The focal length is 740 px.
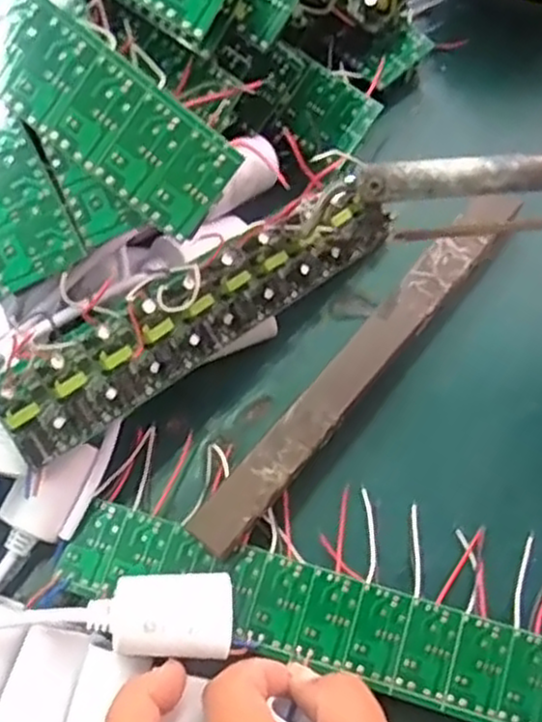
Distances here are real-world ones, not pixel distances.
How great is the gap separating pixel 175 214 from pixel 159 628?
15.1 cm

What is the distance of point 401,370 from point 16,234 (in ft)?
0.57

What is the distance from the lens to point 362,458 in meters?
0.33

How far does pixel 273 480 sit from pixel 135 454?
0.07 metres

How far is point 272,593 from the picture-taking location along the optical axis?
29.9cm

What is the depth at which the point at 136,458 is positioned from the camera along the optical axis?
333mm

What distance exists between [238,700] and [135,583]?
0.193ft

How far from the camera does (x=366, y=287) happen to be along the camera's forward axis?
0.36 metres

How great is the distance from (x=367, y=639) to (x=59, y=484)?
5.53 inches

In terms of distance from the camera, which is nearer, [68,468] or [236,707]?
[236,707]

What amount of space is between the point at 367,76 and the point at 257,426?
0.19 metres

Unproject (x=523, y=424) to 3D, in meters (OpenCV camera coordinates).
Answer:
(0.115, 0.029, 0.335)

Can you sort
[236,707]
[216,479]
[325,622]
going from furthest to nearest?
[216,479], [325,622], [236,707]

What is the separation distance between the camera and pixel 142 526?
310 millimetres

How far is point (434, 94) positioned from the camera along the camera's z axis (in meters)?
0.41

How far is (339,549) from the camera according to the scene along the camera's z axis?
0.32m

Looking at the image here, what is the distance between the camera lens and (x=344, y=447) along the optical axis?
32.9 cm

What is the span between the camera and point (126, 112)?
0.27 m

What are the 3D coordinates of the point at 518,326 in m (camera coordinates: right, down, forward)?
(0.115, -0.016, 0.345)

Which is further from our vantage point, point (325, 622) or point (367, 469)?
point (367, 469)

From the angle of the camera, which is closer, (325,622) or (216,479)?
(325,622)

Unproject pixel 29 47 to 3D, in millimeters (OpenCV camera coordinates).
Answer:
(-85, -110, 267)

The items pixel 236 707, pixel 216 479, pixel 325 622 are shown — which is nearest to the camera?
pixel 236 707
